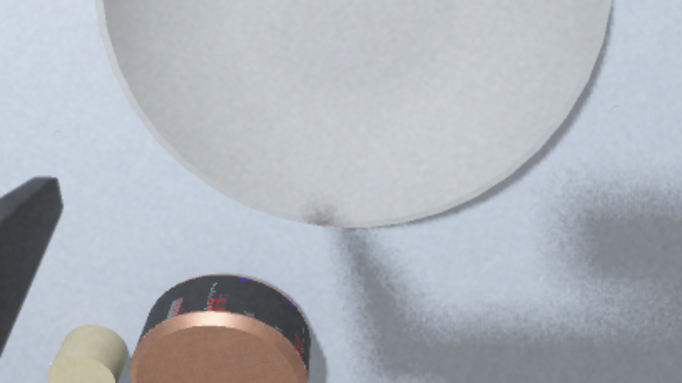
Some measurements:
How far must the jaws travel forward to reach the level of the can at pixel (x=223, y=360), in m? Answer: 0.127m.
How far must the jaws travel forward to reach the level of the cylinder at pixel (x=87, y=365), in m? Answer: 0.143m.
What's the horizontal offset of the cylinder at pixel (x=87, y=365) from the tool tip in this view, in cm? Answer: Left by 12.7cm.
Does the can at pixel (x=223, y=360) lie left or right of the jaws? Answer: Left.
